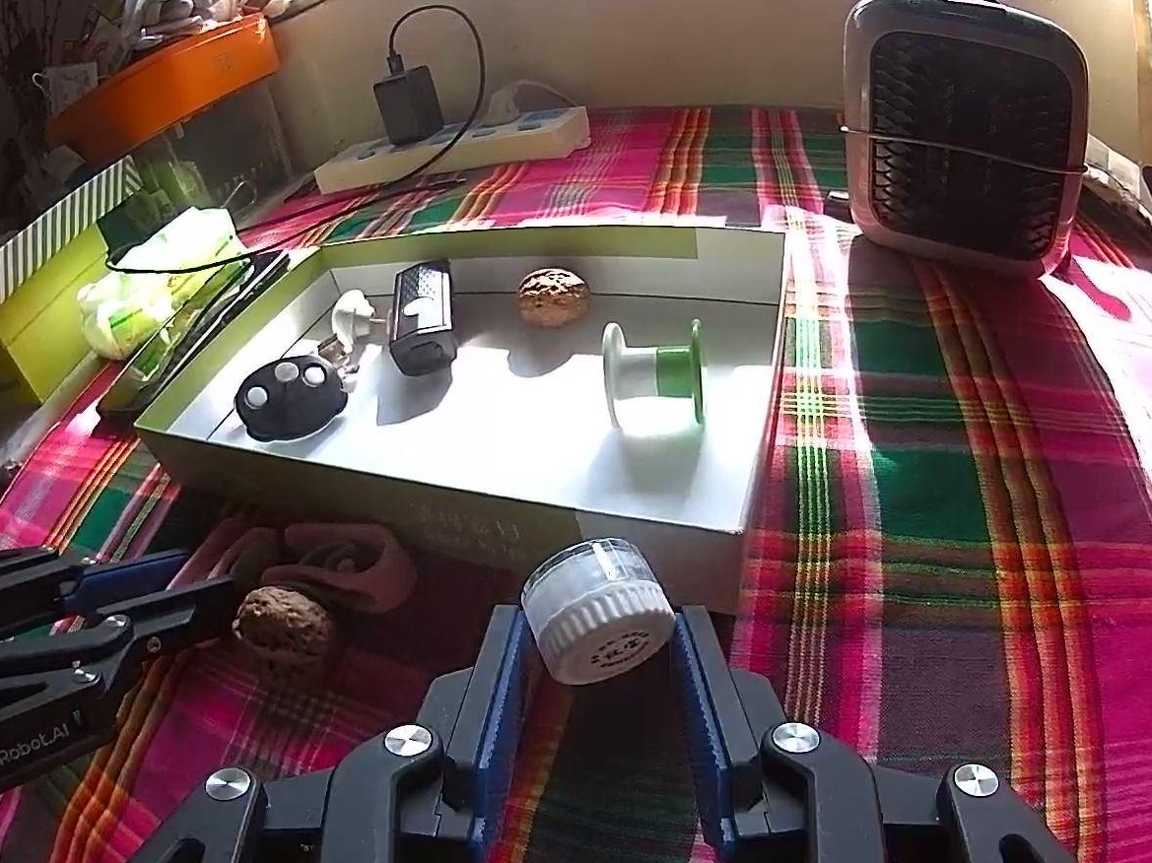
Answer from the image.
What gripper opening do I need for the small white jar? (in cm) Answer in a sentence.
The small white jar measures 2.6 centimeters across.
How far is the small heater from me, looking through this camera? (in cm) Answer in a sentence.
The camera depth at the small heater is 19.6 centimeters.
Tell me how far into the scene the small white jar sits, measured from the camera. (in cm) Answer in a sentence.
Looking through the camera, the small white jar is about 11.1 centimeters away.
